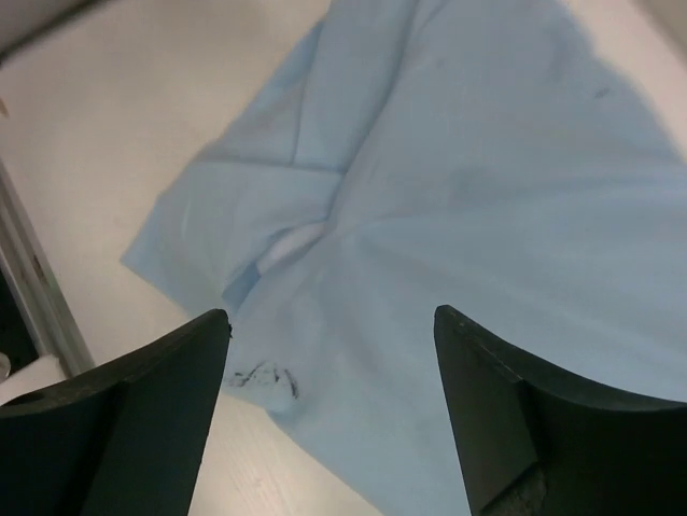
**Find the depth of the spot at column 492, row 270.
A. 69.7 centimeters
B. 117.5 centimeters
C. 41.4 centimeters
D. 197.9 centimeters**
C

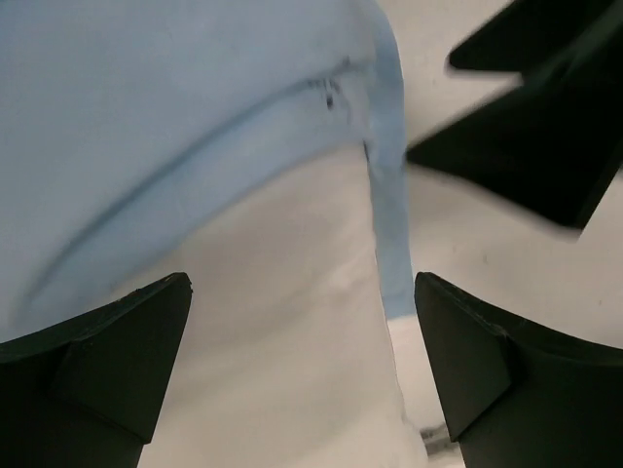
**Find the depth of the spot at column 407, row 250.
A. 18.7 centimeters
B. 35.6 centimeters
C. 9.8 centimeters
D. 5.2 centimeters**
B

